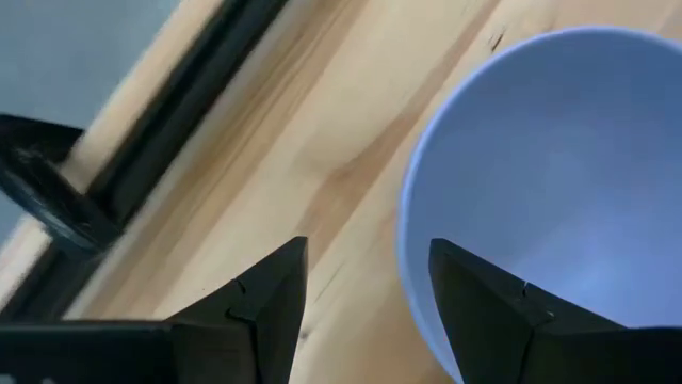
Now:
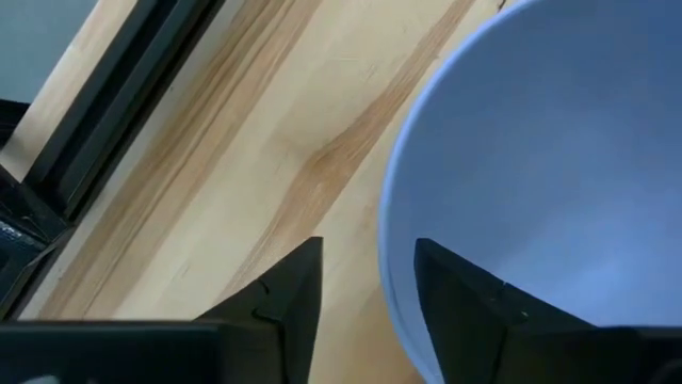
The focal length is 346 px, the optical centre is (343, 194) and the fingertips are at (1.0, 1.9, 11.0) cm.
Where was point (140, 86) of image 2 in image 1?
[186, 115]
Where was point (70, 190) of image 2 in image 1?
[123, 202]
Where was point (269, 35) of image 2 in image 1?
[298, 69]
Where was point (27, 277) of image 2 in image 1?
[79, 279]
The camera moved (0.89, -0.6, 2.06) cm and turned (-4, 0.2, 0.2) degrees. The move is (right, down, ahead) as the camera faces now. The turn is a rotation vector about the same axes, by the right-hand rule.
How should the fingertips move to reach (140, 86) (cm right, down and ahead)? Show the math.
In image 1: (186, 115)
Lens distortion: small
Without the rotation = (186, 115) rotated by (4, -0.2, -0.2) degrees = (181, 90)
Shift in x = 181 - 140 = 41 px
Pixels from centre = 181 - 343 = -162 px
Depth = (focal length × move right - pixels from centre × move ahead) / shift = (346 × 0.89 - (-162) × 2.06) / 41 = (307.94 - (-333.72)) / 41 = 641.66 / 41 = 15.7 cm
Right of the camera = (x - centre x) × depth / focal length = (140 - 343) × 15.7 / 346 = -9.2 cm
Down from the camera = (y - centre y) × depth / focal length = (86 - 194) × 15.7 / 346 = -4.9 cm
From the fingertips = (right, down, depth) - fingertips = (-9.2, -4.9, 15.7) - (1.0, 1.9, 11.0) = (-10.2, -6.8, 4.7) cm
Between the fingers? no
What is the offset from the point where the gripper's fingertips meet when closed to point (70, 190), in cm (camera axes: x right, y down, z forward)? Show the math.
In image 1: (123, 202)
Lens distortion: small
Without the rotation = (123, 202) rotated by (4, -0.2, -0.2) degrees = (121, 179)
Shift in x = 121 - 70 = 51 px
Pixels from centre = 121 - 343 = -222 px
Depth = (focal length × move right - pixels from centre × move ahead) / shift = (346 × 0.89 - (-222) × 2.06) / 51 = (307.94 - (-457.32)) / 51 = 765.26 / 51 = 15.0 cm
Right of the camera ≈ -12.0 cm
Down from the camera ≈ -0.2 cm
From the fingertips = (right, down, depth) - fingertips = (-12.0, -0.2, 15.0) - (1.0, 1.9, 11.0) = (-13.0, -2.1, 4.0) cm
Between the fingers? no
